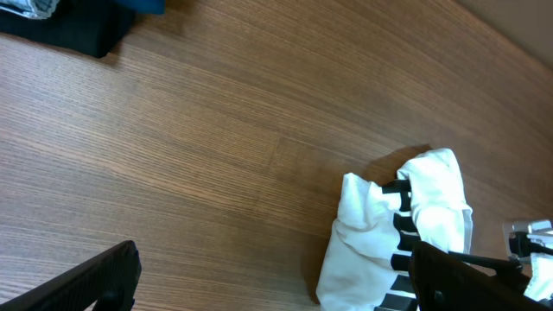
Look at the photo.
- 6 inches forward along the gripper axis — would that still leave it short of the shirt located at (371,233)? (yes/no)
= Yes
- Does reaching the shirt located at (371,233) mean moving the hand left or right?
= right
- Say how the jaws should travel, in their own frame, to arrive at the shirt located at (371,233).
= 4.4 inches right, 6.0 inches down, 7.2 inches forward
